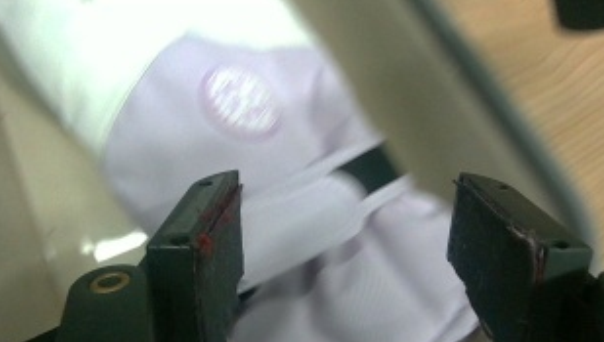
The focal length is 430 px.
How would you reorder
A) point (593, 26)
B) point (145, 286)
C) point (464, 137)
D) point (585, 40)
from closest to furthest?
point (145, 286), point (593, 26), point (464, 137), point (585, 40)

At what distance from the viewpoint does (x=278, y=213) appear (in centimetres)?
12.4

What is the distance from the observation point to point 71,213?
0.666 ft

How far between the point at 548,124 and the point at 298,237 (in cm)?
22.2

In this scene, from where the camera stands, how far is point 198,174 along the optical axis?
0.423 ft

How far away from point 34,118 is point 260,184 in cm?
15.6

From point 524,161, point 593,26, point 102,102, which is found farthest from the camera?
point 524,161

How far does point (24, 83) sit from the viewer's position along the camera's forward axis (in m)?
0.226

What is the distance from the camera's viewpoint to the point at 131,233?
202 mm

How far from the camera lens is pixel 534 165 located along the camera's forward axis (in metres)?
0.155

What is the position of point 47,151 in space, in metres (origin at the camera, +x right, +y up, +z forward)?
(-0.127, 0.010, 0.214)

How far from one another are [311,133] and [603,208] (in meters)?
0.204

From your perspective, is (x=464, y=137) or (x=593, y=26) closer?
(x=593, y=26)

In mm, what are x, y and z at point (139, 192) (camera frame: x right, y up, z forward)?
(-51, -7, 133)

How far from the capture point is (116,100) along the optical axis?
0.132 meters

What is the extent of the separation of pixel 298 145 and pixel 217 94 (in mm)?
31

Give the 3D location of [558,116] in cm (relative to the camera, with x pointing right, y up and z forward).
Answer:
(16.7, 3.6, 27.4)

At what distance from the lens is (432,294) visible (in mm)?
133

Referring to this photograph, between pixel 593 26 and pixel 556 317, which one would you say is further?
pixel 593 26

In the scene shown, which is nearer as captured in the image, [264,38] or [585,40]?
[264,38]

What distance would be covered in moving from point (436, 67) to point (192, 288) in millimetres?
150

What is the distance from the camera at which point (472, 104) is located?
17.2 cm

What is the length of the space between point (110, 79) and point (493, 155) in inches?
5.64
